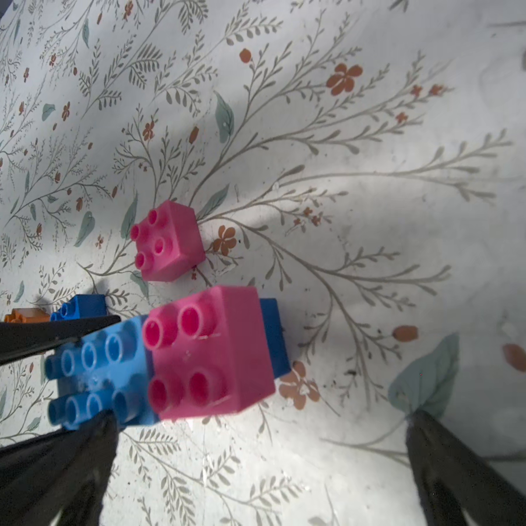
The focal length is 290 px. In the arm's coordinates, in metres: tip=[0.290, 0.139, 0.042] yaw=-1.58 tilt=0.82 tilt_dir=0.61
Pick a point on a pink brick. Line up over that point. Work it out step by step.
Pink brick: pixel (204, 338)
Spot straight below the gripper: (311, 400)
Offset right in the image ~ -0.006 m
Offset up in the image ~ 0.027 m
Image right, in the arm's axes = (cos(yaw), sin(yaw)) = (cos(-1.58), sin(-1.58)) = (-0.009, -1.000)
Image up, in the arm's axes = (-sin(yaw), cos(yaw)) = (1.000, -0.009)
Move = offset right * image right + offset up * image up = -0.006 * (-0.009, -1.000) + 0.027 * (1.000, -0.009) = (0.027, 0.006) m
Goal = tip + move = (0.290, 0.139) + (0.027, 0.006) = (0.317, 0.145) m
Distance to move = sqrt(0.027**2 + 0.006**2) = 0.028 m
Lined up to begin with (within 0.02 m)? 0.028 >= 0.02, so no
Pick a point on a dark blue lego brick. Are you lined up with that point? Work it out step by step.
Dark blue lego brick: pixel (87, 305)
Spot straight below the gripper: (311, 400)
Offset right in the image ~ -0.159 m
Offset up in the image ~ 0.039 m
Image right, in the arm's axes = (cos(yaw), sin(yaw)) = (cos(-1.58), sin(-1.58)) = (-0.009, -1.000)
Image up, in the arm's axes = (-sin(yaw), cos(yaw)) = (1.000, -0.009)
Move = offset right * image right + offset up * image up = -0.159 * (-0.009, -1.000) + 0.039 * (1.000, -0.009) = (0.040, 0.159) m
Goal = tip + move = (0.290, 0.139) + (0.040, 0.159) = (0.330, 0.298) m
Distance to move = sqrt(0.040**2 + 0.159**2) = 0.164 m
Lined up (within 0.02 m)? 0.164 >= 0.02, so no
